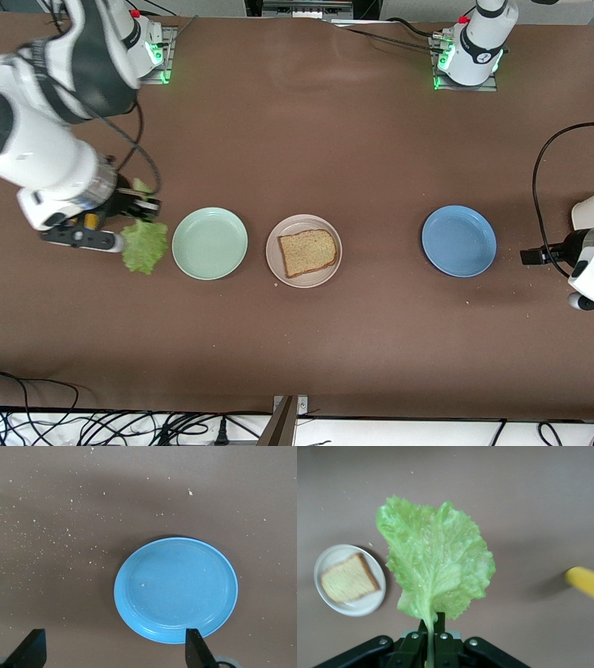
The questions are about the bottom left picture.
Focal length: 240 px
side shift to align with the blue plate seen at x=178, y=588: Right: 89 millimeters.
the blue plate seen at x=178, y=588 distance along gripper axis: 232 millimeters.
